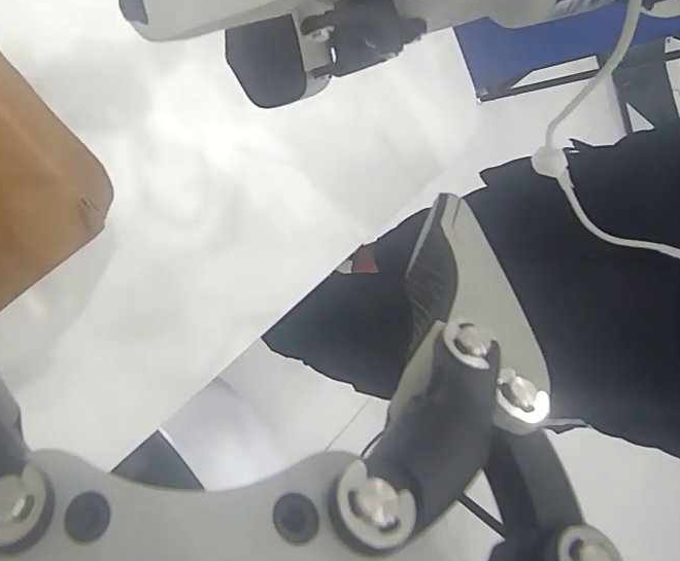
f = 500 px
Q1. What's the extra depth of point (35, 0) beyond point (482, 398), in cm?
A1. 10.4 cm more distance.

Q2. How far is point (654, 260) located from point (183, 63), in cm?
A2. Somewhere around 52.3 cm.

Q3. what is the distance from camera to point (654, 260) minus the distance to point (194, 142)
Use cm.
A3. Around 32.2 cm deeper.

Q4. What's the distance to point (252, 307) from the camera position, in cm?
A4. Depth: 30.0 cm.

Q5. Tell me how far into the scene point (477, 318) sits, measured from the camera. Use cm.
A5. About 10.0 cm.

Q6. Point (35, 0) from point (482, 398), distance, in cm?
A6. Straight line: 24.2 cm.

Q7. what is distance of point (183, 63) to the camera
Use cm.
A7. Somewhere near 25.2 cm.

